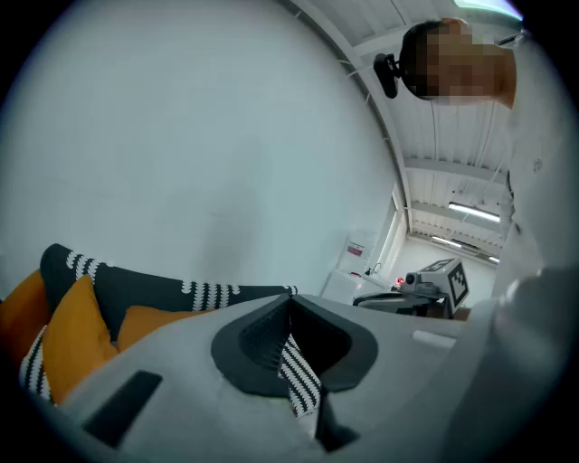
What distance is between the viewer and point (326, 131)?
89.3 cm

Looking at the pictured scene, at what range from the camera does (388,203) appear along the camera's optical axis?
2.149m

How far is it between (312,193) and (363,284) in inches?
42.31

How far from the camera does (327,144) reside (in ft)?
3.051

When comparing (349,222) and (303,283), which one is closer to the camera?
(303,283)

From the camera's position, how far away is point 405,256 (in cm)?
451.5

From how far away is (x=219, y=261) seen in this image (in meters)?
0.665

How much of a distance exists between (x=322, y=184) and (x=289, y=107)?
1.906 ft

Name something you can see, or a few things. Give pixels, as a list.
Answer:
- cushions (77,334)

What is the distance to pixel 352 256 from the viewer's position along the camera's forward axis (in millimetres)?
1248

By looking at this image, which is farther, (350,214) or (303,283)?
(350,214)

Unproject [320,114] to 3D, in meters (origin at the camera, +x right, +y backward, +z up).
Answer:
(0.230, -0.826, 0.855)

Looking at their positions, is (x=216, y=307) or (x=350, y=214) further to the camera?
(x=350, y=214)

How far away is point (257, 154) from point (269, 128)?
0.170m

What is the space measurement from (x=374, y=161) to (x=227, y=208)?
5.886 feet

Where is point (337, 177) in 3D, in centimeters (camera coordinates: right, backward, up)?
(41.1, -108.9, 44.0)

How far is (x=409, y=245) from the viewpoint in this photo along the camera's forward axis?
457.2 centimetres

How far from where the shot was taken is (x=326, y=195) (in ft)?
3.428
